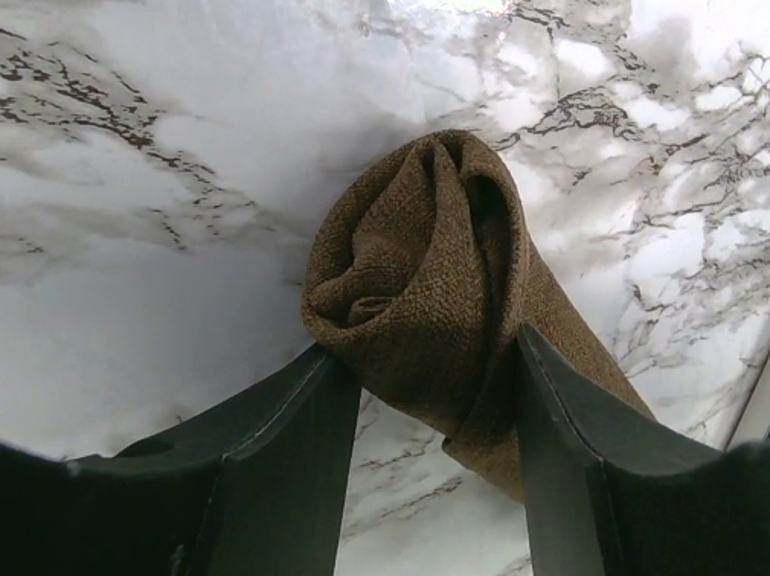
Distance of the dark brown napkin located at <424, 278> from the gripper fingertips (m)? About 0.030 m.
